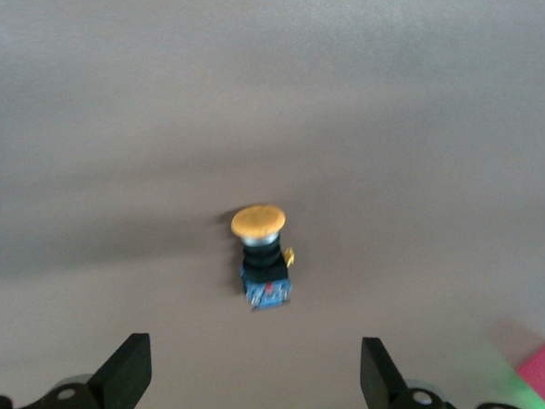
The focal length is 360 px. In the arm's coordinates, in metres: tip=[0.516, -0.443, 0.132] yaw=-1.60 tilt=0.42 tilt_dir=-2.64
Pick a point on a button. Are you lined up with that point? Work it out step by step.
Button: pixel (261, 258)
Going straight down, the gripper lands at: (227, 232)
Error right in the image ≈ 0.021 m
Error up in the image ≈ -0.010 m
Image right, in the arm's axes = (cos(yaw), sin(yaw)) = (cos(-1.60), sin(-1.60)) = (-0.029, -1.000)
Image up, in the arm's axes = (-sin(yaw), cos(yaw)) = (1.000, -0.029)
Move = error right × image right + error up × image up = 0.021 × (-0.029, -1.000) + (-0.010) × (1.000, -0.029) = (-0.011, -0.021) m
Goal = tip + move = (0.516, -0.443) + (-0.011, -0.021) = (0.505, -0.464) m
Length of the move = √((-0.011)² + (-0.021)²) = 0.024 m
Lined up (within 0.02 m)? 0.024 ≥ 0.02, so no
